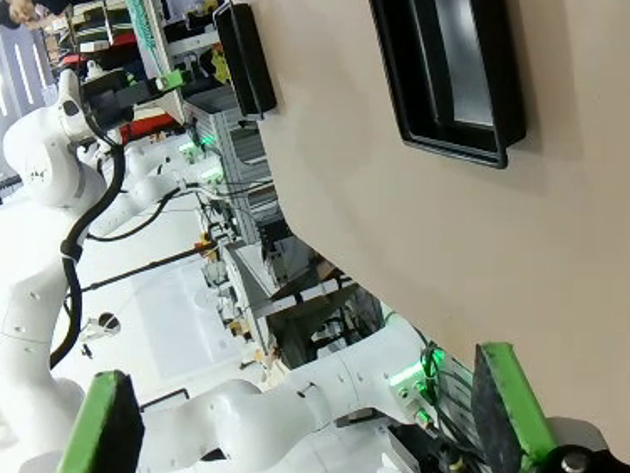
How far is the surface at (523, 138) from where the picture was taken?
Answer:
373 millimeters.
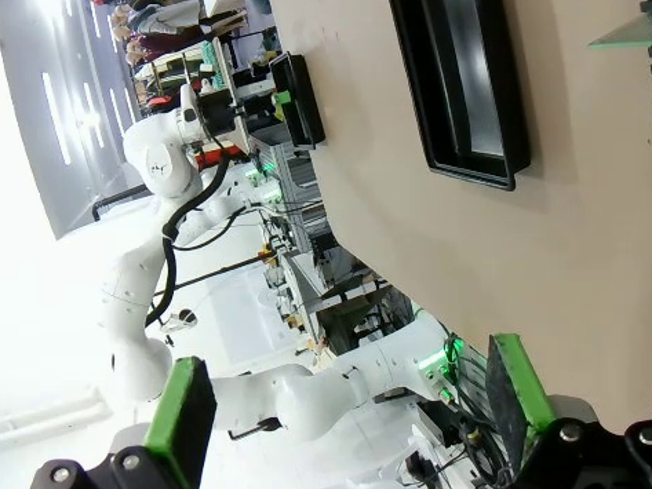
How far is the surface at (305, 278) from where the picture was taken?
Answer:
2966 millimeters.
